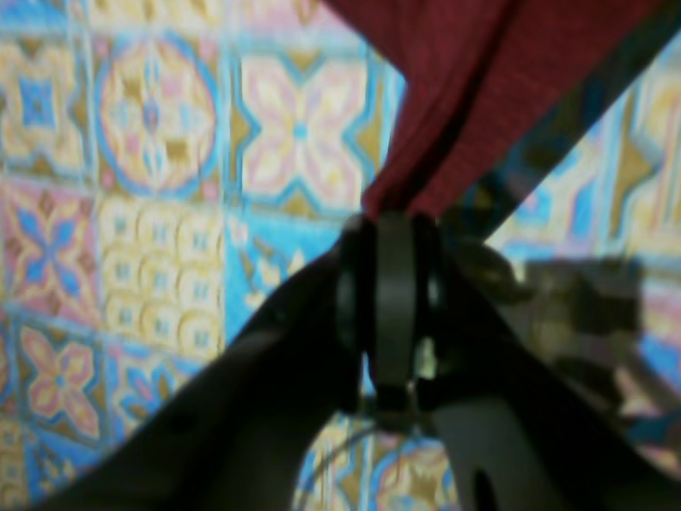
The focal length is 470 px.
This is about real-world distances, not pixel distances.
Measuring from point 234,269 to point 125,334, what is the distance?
0.096 m

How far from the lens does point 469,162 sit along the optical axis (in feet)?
0.570

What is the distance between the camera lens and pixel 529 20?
0.519 ft

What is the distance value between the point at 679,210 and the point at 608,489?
15.1 centimetres

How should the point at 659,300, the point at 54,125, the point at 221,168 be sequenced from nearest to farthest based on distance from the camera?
the point at 659,300
the point at 221,168
the point at 54,125

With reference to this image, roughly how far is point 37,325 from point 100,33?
0.195 metres

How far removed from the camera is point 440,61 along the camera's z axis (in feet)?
0.550

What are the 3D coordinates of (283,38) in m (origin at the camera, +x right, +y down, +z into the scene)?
(-0.025, -0.099, 0.220)

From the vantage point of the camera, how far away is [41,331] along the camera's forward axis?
1.094 ft

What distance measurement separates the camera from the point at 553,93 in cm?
16.2

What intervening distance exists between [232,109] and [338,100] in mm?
58

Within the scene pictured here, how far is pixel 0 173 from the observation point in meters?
0.328

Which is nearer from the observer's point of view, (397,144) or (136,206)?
(397,144)

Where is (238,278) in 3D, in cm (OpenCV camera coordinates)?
(-5.3, 1.2, 25.2)

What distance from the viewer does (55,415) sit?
1.133 ft

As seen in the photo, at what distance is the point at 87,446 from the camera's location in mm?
335

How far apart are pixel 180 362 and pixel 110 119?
14.2 centimetres

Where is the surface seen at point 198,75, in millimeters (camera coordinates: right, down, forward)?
(-69, -89, 244)

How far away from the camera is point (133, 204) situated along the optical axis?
277mm

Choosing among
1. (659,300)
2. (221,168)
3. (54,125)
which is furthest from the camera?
(54,125)

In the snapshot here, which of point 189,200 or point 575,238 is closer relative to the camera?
point 575,238

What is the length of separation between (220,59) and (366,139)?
8.7 centimetres

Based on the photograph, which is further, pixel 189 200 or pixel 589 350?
pixel 189 200
